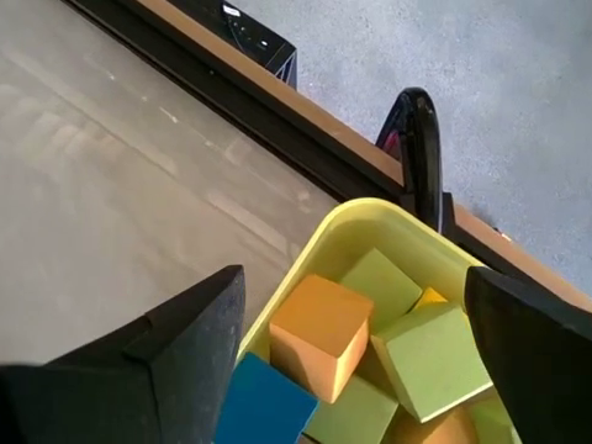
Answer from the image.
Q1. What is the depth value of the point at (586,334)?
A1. 6.5 centimeters

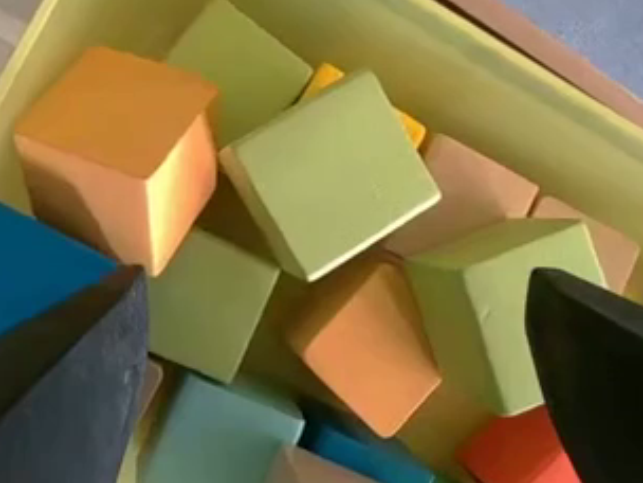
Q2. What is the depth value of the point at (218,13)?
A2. 15.0 centimeters

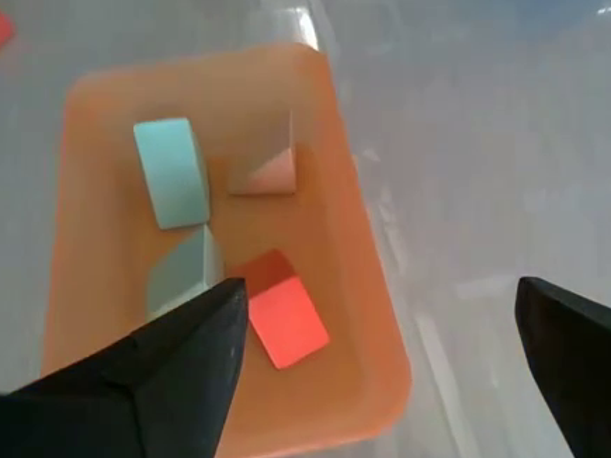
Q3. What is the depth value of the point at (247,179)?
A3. 25.5 centimeters

